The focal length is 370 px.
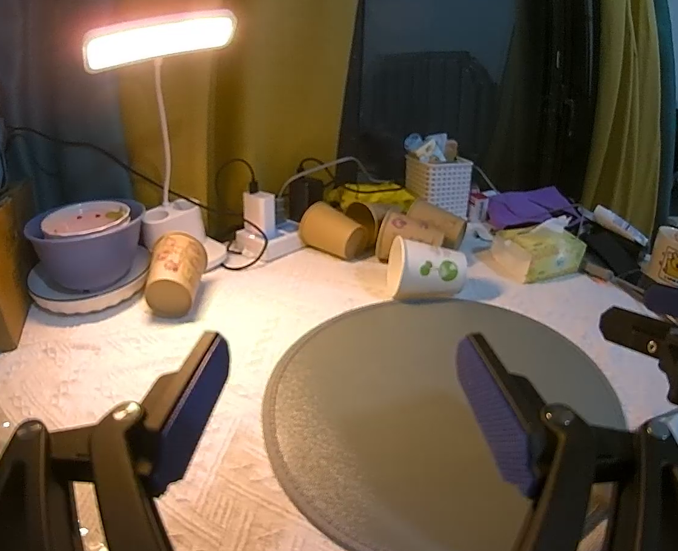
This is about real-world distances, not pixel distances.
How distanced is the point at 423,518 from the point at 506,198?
24.13 inches

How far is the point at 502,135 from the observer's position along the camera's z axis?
42.80 inches

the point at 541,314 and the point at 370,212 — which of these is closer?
the point at 541,314

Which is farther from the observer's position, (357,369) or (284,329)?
(284,329)

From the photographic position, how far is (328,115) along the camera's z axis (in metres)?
0.549

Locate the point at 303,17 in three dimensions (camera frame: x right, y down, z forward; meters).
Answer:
(-0.052, -0.363, 0.433)

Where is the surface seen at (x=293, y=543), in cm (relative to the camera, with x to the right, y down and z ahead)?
(-2.6, 15.8, 17.5)

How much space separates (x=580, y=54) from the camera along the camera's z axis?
2.800 ft

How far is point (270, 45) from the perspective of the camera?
0.437 m

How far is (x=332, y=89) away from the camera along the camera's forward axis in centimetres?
52.7

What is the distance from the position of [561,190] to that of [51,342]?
53.31 inches

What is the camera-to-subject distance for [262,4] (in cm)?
39.8

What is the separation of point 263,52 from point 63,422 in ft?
1.615

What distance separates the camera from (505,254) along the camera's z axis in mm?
484

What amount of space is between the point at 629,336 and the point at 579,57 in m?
1.200

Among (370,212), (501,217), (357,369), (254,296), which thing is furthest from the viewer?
(501,217)

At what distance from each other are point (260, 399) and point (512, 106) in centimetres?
122.5

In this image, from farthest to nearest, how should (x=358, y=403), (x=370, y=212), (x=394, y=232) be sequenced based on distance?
(x=370, y=212) > (x=394, y=232) > (x=358, y=403)

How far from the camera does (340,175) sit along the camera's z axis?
2.091ft

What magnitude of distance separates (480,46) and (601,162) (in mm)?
534

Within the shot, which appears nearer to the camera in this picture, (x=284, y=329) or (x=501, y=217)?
(x=284, y=329)

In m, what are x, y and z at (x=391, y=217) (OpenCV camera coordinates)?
(0.070, -0.077, 0.490)

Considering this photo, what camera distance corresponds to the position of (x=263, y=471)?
0.221 metres
